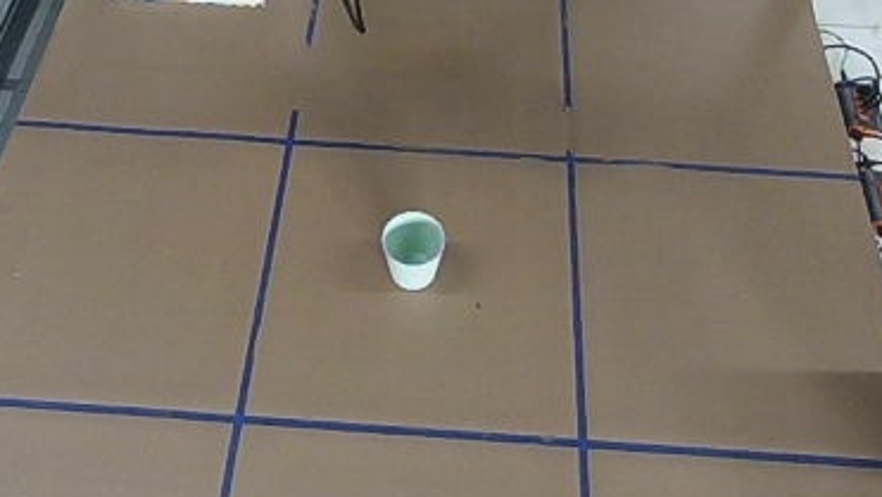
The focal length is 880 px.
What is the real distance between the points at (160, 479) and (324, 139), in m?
0.506
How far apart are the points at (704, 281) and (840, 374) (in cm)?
18.7
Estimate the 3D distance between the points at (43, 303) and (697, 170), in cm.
88.8
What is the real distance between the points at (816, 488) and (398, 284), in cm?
53.0
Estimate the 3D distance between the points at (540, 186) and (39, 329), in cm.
67.6
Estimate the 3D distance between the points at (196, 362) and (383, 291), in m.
0.245
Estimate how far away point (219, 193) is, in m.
1.204
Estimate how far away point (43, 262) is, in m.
1.141
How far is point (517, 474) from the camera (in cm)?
98.3
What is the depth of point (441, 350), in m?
1.067
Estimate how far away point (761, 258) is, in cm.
114.8
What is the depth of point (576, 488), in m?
0.978
